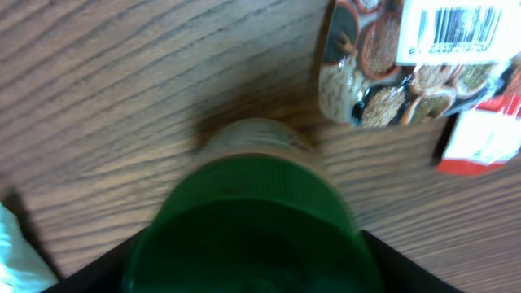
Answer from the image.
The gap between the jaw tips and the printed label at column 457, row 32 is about 10 cm.
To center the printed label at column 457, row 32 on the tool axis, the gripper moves 7 cm to the right and 7 cm up.
